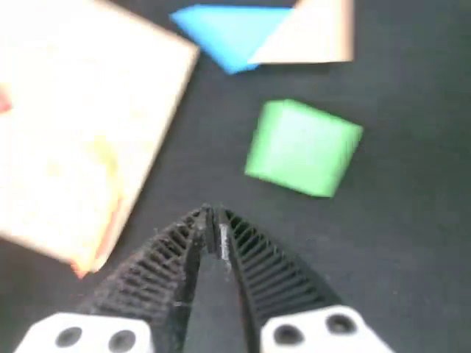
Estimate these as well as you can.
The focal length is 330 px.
### Going left to right through the image, is the green square the first of the blue triangle and the green square you would count?
No

### In a left-right mirrored copy of the photo, which side of the blue triangle is the green square on, right or left?
Left

